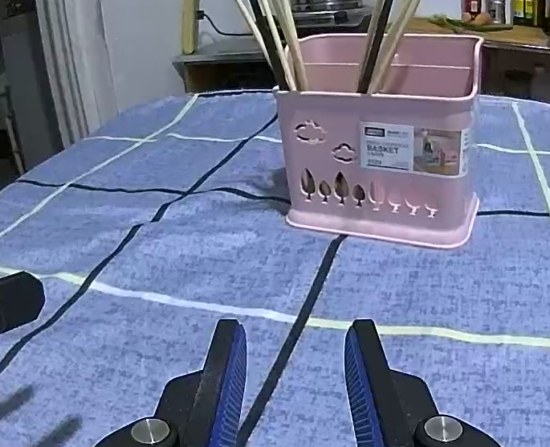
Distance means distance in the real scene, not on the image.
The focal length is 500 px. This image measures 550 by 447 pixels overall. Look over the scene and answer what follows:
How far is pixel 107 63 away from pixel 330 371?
4.076ft

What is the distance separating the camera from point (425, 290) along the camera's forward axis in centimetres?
29.6

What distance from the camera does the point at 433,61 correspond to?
0.371 meters

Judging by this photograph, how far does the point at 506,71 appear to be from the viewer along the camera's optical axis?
4.567 feet

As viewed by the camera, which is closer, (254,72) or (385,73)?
(385,73)

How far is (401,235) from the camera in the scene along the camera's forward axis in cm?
35.3

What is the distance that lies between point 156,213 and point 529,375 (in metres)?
0.327

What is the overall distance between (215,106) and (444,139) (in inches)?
18.70

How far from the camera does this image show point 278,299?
0.310m

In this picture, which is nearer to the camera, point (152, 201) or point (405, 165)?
point (405, 165)

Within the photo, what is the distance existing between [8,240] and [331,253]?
0.998ft

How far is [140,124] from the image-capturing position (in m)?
0.704

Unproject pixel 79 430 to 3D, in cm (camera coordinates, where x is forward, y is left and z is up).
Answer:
(22.5, 10.1, -10.7)

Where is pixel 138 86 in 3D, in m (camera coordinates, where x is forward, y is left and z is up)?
(1.370, 0.401, 0.398)

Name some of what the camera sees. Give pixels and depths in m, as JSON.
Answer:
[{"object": "basket", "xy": [380, 155], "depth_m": 0.337}]

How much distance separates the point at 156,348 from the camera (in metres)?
0.280

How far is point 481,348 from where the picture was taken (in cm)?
24.7

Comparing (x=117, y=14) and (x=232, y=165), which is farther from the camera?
(x=117, y=14)
